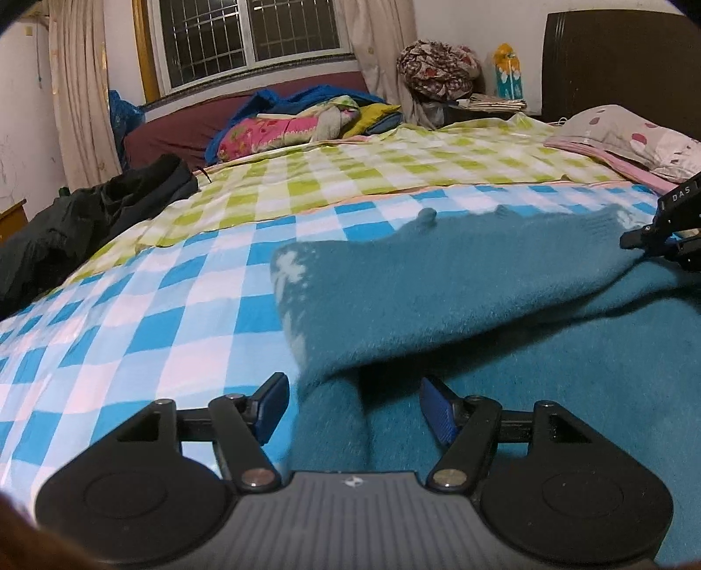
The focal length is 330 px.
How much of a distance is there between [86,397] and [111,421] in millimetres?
53

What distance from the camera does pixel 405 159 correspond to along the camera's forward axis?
2.112 ft

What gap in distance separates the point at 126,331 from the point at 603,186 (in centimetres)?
81.9

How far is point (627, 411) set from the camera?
0.12 m

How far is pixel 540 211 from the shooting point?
0.38 meters

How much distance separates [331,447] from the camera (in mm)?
126

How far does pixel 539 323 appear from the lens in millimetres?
187

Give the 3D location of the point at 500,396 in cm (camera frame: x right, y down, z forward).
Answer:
(7.6, 4.7, 15.2)

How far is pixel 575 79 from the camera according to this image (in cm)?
86.3

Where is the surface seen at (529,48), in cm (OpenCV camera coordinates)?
(90.8, -132.1, 111.4)

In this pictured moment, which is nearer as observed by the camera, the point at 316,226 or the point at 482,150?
the point at 316,226

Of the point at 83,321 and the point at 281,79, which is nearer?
the point at 83,321

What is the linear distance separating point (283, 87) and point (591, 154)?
1.64m

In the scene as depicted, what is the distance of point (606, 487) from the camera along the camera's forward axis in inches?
1.77

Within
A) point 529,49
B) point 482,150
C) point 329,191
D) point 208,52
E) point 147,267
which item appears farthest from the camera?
point 208,52

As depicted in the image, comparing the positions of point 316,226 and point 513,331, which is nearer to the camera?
point 513,331

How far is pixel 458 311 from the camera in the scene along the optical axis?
16.7 cm

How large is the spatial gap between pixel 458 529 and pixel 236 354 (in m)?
0.20

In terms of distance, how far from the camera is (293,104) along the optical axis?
149.3 centimetres

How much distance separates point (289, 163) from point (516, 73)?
1468 mm

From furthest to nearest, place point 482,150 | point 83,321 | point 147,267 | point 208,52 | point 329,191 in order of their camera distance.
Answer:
point 208,52, point 482,150, point 329,191, point 147,267, point 83,321

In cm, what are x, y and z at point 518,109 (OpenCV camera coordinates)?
(74.0, -88.3, 115.2)

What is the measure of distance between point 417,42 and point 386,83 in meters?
0.34
